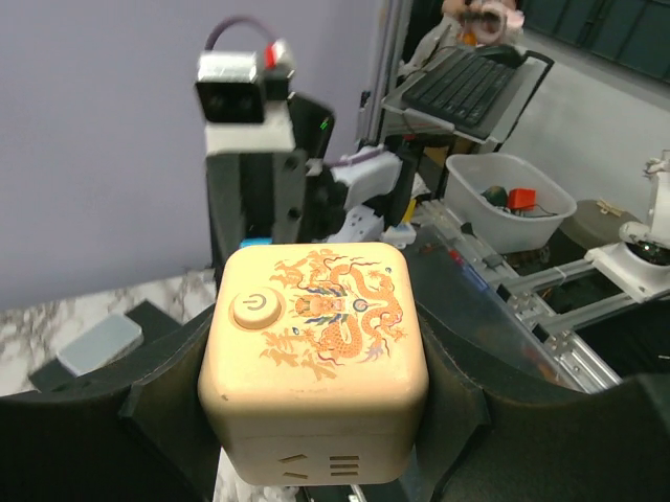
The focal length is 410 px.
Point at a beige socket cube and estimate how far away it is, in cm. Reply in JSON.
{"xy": [312, 386], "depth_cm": 9.5}
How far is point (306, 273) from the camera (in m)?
0.120
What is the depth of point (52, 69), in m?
0.525
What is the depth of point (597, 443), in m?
0.043
